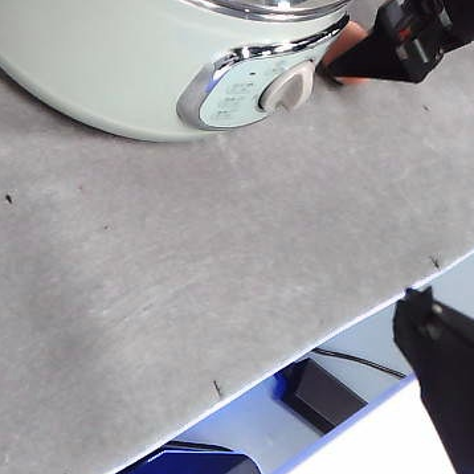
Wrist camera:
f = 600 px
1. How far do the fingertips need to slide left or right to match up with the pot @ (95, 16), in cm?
About 4.9 cm to the left, I think.
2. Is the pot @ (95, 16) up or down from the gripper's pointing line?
It's up in the gripper's frame.
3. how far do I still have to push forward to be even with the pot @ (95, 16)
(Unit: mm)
185 mm along the approach axis.
